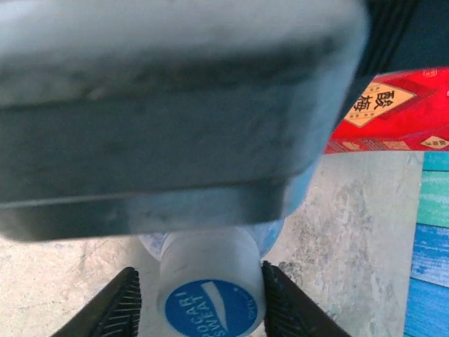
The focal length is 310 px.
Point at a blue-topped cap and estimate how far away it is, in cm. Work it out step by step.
Pixel: (210, 309)
Endpoints: (157, 292), (263, 281)
Size in pixels = sqrt((263 - 157)^2 + (292 - 281)^2) = 107 px
Physical size: about 2.9 cm
Depth = focal length * physical size / size in pixels = 310 * 2.9 / 107 = 8.4 cm
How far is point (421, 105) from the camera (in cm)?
23.1
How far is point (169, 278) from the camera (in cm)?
8.4
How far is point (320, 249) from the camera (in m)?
0.40
